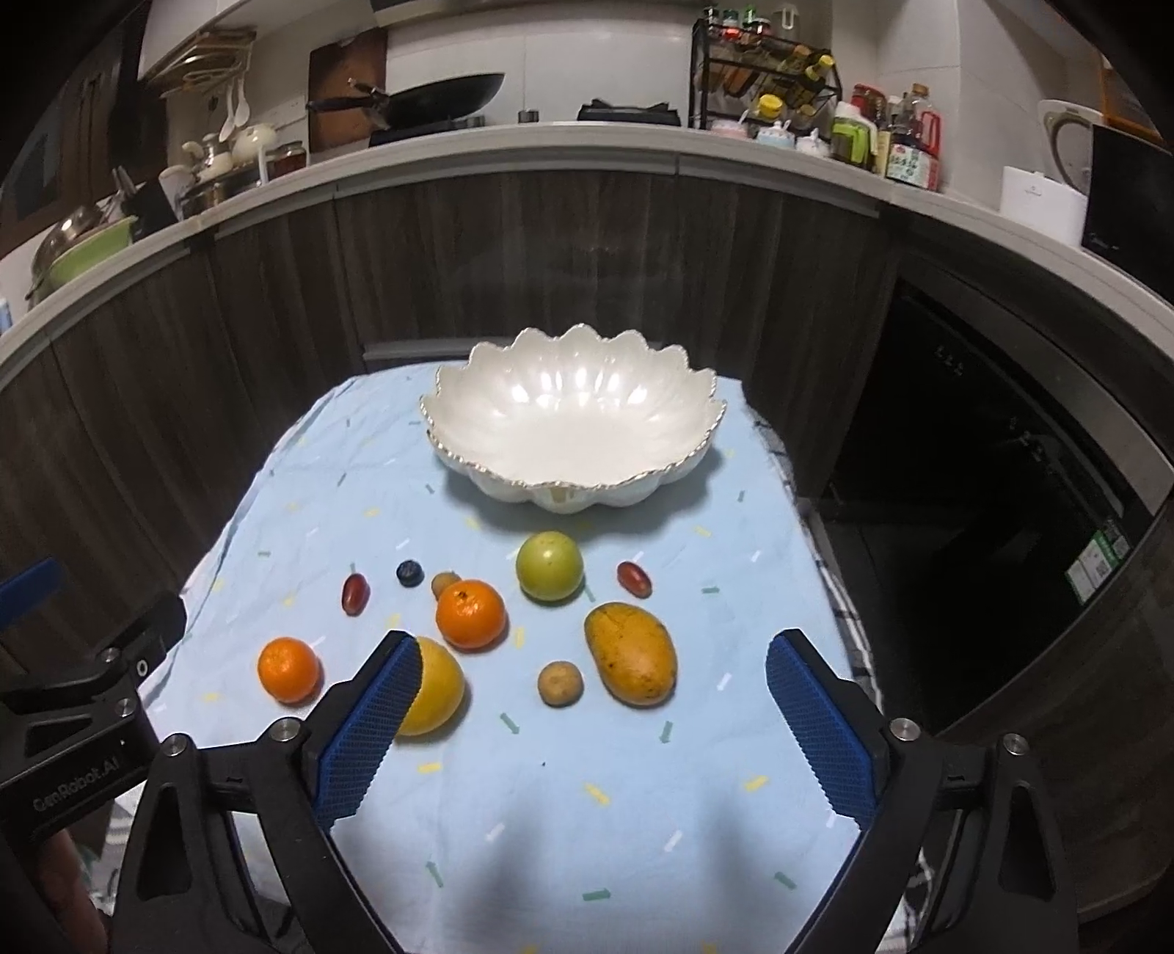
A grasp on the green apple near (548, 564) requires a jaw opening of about 4.7 centimeters.
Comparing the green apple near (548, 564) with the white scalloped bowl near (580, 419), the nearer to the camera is the green apple.
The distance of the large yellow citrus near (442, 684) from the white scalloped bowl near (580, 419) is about 33.4 centimeters.
